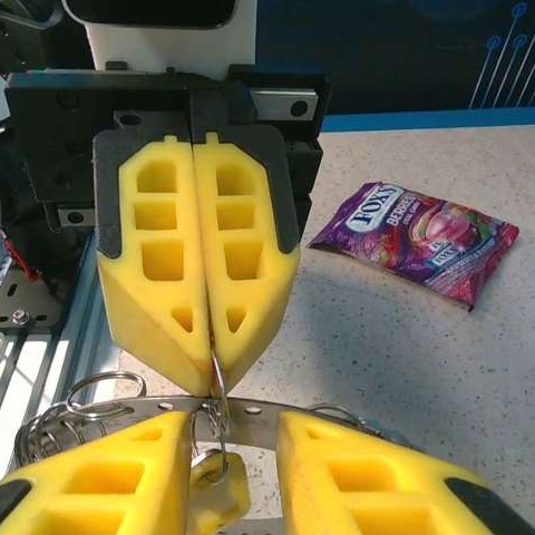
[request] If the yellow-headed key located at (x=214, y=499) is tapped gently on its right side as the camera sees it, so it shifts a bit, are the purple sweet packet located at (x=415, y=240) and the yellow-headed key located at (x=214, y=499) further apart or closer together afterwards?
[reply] further apart
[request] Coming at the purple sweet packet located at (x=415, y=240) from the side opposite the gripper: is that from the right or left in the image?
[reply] right
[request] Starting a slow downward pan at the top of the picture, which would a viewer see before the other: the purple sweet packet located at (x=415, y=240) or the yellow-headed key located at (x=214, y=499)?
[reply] the purple sweet packet
